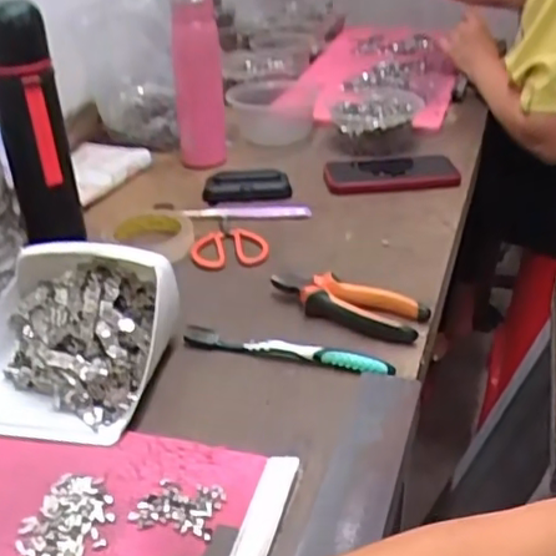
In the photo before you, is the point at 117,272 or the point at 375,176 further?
the point at 375,176

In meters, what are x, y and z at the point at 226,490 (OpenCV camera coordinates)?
(-0.035, 0.145, 0.491)

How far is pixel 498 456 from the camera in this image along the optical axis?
0.99 meters

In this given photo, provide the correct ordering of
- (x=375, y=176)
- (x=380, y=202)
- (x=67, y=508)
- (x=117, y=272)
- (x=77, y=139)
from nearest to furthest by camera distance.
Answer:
(x=67, y=508) < (x=117, y=272) < (x=380, y=202) < (x=375, y=176) < (x=77, y=139)

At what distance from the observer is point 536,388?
90.3cm

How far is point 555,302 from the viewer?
78.3cm

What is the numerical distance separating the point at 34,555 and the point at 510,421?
681mm

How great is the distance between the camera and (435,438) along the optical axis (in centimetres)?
160.4

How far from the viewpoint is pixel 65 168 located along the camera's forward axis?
0.77 metres

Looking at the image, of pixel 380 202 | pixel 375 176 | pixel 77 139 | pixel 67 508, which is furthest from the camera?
pixel 77 139

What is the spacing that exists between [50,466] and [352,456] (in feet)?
0.71

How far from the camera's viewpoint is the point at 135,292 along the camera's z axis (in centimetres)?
64.0

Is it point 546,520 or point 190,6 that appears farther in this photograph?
point 190,6

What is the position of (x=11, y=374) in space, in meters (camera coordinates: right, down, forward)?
(-0.221, 0.080, 0.600)

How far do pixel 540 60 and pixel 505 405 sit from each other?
0.51m

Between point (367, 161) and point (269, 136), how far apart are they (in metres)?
0.15

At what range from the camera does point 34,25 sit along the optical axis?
2.339 feet

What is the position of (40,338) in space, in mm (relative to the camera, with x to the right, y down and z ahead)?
(-200, 51, 610)

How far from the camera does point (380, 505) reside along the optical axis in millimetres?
485

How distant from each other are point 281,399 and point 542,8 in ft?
2.58

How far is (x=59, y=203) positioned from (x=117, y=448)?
343 mm

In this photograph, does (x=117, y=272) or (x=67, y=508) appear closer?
(x=67, y=508)

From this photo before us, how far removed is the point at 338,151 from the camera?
1057mm
